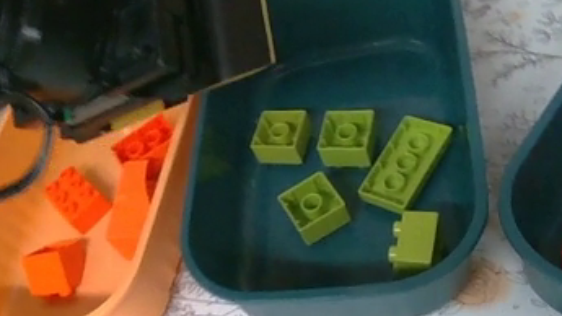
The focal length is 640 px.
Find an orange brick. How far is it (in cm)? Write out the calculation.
Position in the image: (72, 193)
Edge pixels: (61, 215), (91, 185)
Apparent size = √((91 - 61)² + (215 - 185)²) = 42 px
Physical size ≈ 3.3 cm
Distance = focal length · physical size / apparent size = 640 · 3.3 / 42 = 50.3 cm
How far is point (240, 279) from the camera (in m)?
0.40
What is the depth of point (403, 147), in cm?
40.3
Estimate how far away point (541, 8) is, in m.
0.44
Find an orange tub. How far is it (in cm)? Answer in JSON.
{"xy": [119, 305], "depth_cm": 36.0}
